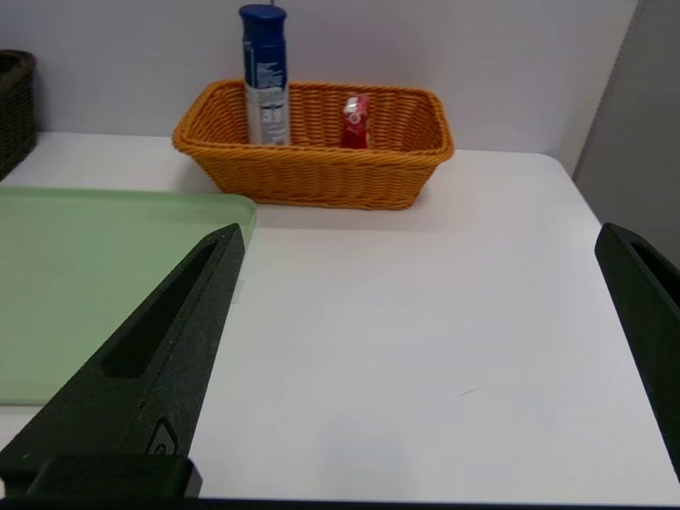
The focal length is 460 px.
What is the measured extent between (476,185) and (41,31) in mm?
570

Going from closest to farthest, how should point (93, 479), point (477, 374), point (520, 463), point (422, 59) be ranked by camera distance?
point (93, 479) < point (520, 463) < point (477, 374) < point (422, 59)

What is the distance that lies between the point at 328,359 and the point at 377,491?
0.110 m

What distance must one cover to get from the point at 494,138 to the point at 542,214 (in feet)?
0.546

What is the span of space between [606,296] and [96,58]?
66.4 cm

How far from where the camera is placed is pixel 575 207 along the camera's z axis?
548mm

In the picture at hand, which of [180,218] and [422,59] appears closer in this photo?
[180,218]

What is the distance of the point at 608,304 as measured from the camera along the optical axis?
420 millimetres

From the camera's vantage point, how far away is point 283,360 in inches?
14.71

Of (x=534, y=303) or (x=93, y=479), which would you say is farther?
(x=534, y=303)

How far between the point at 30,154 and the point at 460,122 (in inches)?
22.38

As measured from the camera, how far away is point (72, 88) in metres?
0.637

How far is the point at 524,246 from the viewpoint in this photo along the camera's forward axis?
19.11 inches

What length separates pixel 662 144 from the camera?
65.7 centimetres

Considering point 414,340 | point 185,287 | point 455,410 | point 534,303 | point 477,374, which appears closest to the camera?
point 185,287

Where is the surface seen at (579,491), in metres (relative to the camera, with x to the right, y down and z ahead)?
(0.160, 0.158, 0.291)

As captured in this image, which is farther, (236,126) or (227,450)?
(236,126)

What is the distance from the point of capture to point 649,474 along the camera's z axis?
29.8cm

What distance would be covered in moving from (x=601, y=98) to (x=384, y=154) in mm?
369

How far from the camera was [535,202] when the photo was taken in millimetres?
552

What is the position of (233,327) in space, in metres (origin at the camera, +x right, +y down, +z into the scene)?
(-0.090, 0.062, 0.399)

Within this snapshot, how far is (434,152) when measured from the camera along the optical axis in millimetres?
457

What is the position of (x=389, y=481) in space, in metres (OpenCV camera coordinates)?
(0.033, 0.149, 0.299)
